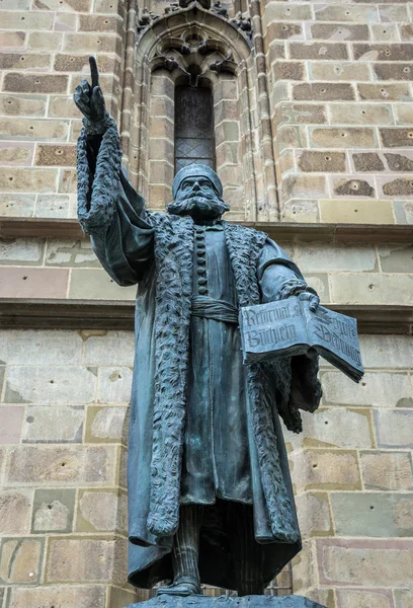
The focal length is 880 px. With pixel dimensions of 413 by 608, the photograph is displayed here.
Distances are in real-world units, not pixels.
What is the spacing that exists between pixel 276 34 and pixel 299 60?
0.45 m

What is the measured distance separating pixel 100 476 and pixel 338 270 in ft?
8.19

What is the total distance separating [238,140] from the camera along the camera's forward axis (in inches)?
331

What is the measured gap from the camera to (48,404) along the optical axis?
589 centimetres

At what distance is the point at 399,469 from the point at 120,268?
3.00 m

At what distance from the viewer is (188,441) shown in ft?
10.1

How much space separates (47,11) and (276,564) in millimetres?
6877

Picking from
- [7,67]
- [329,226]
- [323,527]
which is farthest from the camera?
[7,67]

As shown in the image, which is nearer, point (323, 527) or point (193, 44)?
point (323, 527)

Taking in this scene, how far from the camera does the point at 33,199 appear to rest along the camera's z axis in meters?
7.25

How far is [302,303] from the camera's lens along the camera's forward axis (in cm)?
312

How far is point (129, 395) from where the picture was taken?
19.6 feet

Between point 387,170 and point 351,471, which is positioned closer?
point 351,471

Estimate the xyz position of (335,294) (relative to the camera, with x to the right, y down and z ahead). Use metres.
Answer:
(0.98, -0.07, 6.65)

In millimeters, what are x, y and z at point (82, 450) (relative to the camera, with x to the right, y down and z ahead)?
(-805, 949, 5695)

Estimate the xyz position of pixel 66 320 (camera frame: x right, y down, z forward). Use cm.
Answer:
(-100, 12, 627)

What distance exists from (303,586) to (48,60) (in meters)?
5.33

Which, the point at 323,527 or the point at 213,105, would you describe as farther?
the point at 213,105

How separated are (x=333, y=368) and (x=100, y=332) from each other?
1673 millimetres

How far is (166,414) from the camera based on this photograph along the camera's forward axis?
121 inches

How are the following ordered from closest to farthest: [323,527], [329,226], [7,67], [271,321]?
1. [271,321]
2. [323,527]
3. [329,226]
4. [7,67]

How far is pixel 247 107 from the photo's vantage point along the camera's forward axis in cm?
855

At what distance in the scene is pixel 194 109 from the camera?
8.92m
